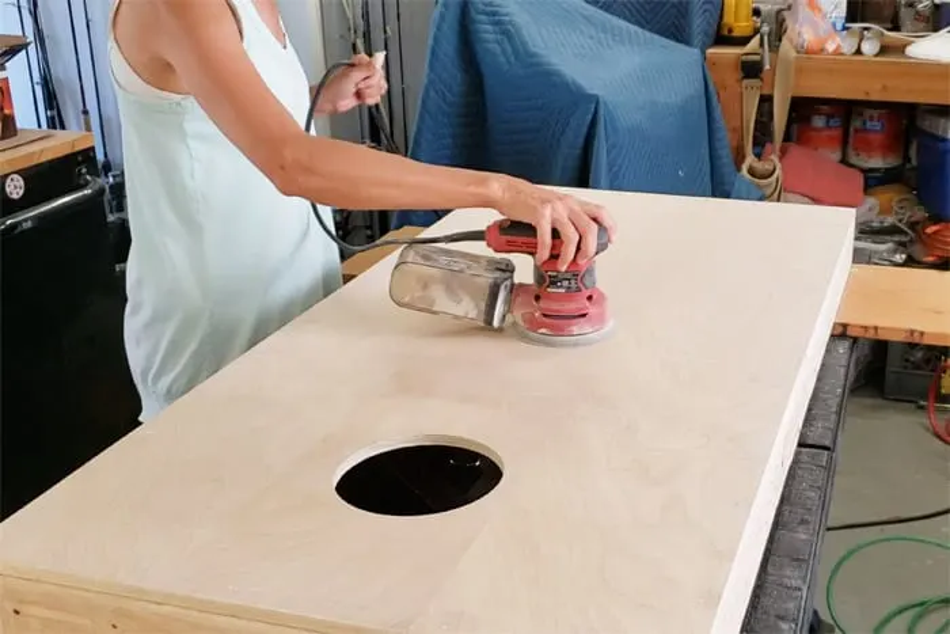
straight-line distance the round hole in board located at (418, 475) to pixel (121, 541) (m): 0.29
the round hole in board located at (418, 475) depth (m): 1.63
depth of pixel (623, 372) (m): 1.67
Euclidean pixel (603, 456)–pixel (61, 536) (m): 0.46
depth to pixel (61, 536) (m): 1.48
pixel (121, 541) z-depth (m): 1.47
